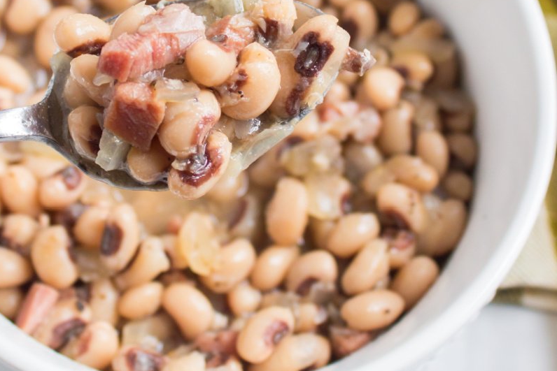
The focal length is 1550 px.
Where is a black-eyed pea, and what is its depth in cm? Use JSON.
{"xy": [290, 359], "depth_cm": 29.8}
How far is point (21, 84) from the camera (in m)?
0.327
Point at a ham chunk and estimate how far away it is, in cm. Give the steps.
Location: (151, 43)
Endpoints: (99, 73), (199, 16)
Span in the image = √((199 − 99)² + (73 − 16)²) = 115 px
True span ≈ 2.0 cm
Depth = focal length × true span ÷ span in the image = 1550 × 2.0 ÷ 115 = 27.0 cm
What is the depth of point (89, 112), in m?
0.276
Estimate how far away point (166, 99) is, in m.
0.270
